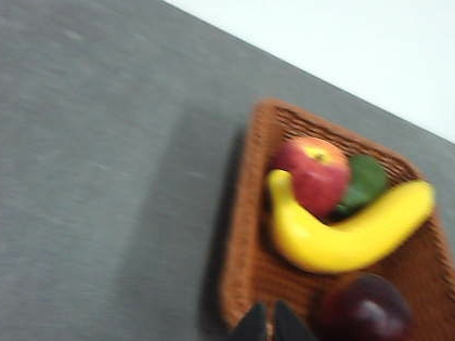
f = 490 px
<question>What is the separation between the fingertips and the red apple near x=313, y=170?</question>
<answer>Around 27.7 cm to the red apple near x=313, y=170.</answer>
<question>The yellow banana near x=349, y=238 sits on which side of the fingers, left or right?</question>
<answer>That's right.</answer>
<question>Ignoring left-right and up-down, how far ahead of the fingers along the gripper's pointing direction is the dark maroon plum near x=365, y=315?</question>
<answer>16.7 cm or so.</answer>
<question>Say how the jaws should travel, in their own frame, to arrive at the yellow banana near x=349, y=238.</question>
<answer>It's 6.1 cm right, 9.3 cm down and 24.4 cm forward.</answer>
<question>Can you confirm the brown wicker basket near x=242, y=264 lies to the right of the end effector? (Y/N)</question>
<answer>N</answer>
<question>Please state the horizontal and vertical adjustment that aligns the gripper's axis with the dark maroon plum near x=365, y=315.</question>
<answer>It's 6.1 cm right and 11.1 cm down.</answer>
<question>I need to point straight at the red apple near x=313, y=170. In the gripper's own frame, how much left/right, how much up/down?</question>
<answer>Aligning the claw with the red apple near x=313, y=170 in the tool frame takes 3.4 cm right and 4.6 cm down.</answer>
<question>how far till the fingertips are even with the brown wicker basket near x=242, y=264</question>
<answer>That'd be 15.7 cm.</answer>
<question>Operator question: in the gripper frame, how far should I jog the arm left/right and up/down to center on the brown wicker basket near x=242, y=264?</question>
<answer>Shift 1.8 cm left and 6.9 cm down.</answer>
